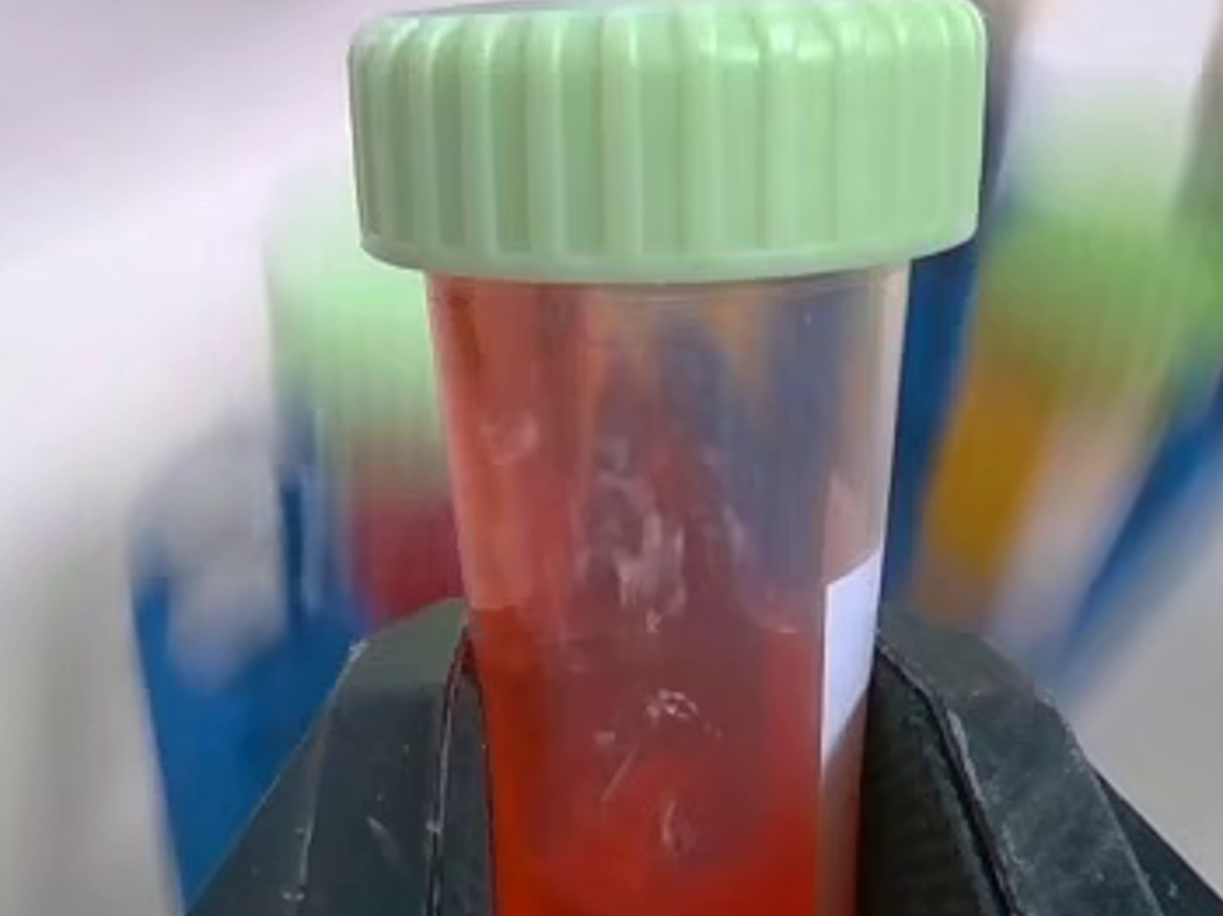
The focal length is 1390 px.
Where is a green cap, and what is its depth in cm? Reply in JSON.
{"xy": [620, 138], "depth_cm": 6.7}
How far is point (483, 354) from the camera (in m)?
0.077
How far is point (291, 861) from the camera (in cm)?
6.9
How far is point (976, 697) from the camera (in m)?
0.078
